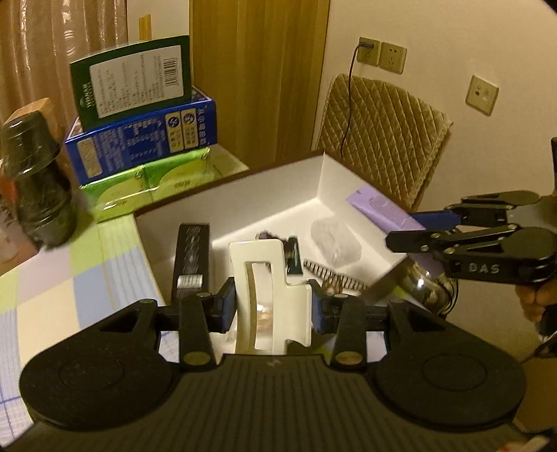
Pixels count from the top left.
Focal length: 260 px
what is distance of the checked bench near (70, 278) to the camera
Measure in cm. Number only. 33.6
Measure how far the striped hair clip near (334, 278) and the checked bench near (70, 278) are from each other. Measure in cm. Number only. 43.5
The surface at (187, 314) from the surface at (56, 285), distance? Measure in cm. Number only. 42.3
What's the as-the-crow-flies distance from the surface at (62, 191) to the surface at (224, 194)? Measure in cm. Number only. 30.4
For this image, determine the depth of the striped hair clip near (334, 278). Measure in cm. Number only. 35.8
